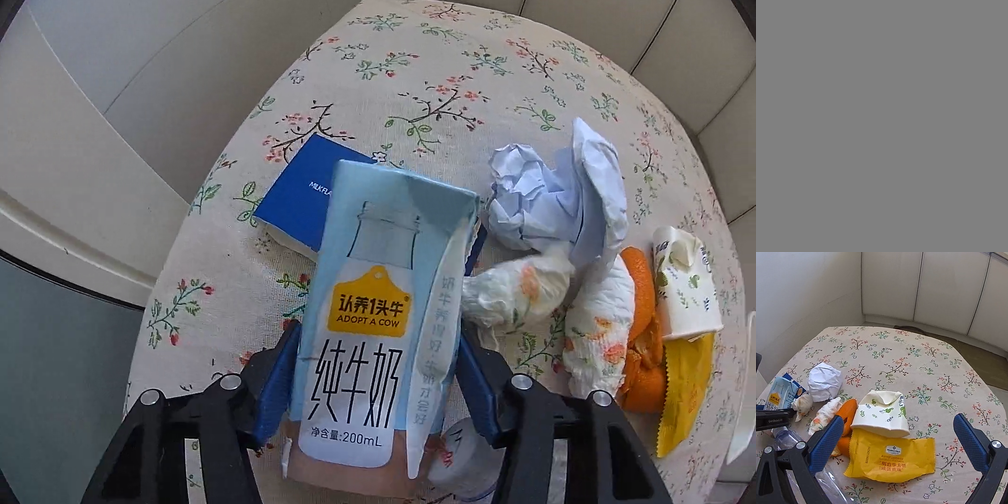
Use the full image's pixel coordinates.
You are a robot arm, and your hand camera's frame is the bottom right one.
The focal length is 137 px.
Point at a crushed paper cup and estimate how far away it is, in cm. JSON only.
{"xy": [882, 411], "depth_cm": 21.0}
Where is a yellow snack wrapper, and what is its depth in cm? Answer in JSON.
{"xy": [892, 458], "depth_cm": 16.9}
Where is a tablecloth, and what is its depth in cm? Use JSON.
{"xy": [901, 346], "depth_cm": 35.6}
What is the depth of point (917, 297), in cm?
76.4
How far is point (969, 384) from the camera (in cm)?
31.0
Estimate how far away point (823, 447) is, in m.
0.069
